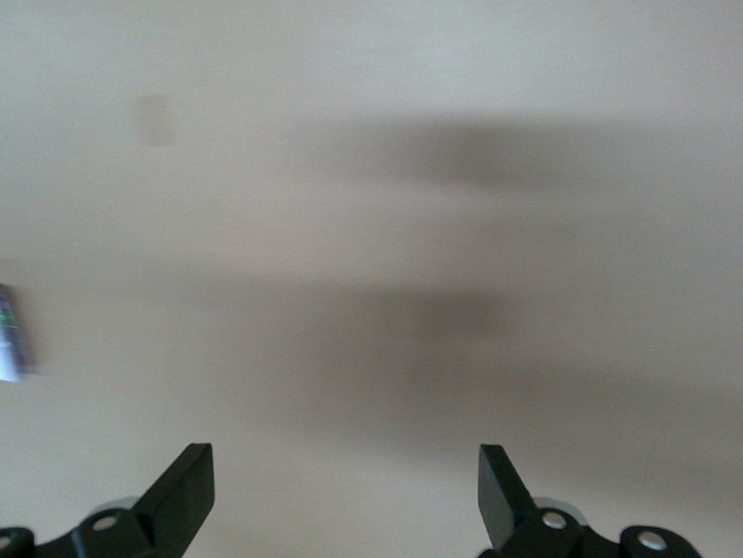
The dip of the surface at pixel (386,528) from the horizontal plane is 0 degrees.
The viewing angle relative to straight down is 26 degrees.
